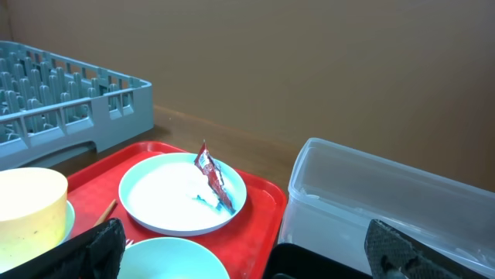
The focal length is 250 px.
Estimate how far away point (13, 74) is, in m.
0.61
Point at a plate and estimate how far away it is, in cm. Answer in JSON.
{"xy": [164, 182], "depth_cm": 40.2}
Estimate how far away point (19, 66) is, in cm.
57.2
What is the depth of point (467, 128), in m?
0.50
